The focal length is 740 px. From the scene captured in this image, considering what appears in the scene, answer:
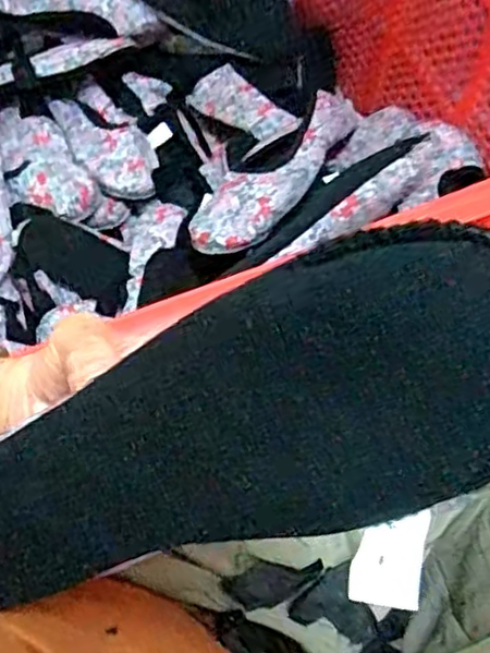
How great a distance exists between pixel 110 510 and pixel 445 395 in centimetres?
12.8

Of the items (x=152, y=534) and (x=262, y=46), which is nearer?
(x=152, y=534)

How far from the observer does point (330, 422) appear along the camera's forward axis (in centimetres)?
23.8

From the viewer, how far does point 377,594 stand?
218 millimetres

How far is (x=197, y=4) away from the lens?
105.4 cm

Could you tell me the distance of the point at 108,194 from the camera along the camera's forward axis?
2.947ft

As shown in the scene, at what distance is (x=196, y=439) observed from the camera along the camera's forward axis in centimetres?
25.4

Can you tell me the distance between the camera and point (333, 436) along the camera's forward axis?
23.8 centimetres

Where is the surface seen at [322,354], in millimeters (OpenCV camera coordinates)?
(25, 9, 233)

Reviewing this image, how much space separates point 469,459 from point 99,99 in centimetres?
85.9

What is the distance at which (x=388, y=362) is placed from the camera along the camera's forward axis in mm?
229

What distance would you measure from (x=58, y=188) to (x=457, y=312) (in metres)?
0.727

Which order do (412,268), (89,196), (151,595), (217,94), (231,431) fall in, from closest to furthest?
(412,268)
(231,431)
(151,595)
(89,196)
(217,94)

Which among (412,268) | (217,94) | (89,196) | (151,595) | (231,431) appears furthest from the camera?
(217,94)

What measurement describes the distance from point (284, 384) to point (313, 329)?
0.021 meters

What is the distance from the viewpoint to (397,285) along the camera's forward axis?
22.3 centimetres

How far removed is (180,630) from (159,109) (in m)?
0.752

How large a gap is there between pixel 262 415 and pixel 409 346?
0.176 ft

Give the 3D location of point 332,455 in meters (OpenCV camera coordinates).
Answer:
(0.029, 0.042, 0.239)

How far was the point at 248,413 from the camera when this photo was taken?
0.809 ft

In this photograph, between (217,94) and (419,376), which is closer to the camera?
(419,376)

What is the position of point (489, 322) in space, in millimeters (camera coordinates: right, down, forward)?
(72, -1, 220)
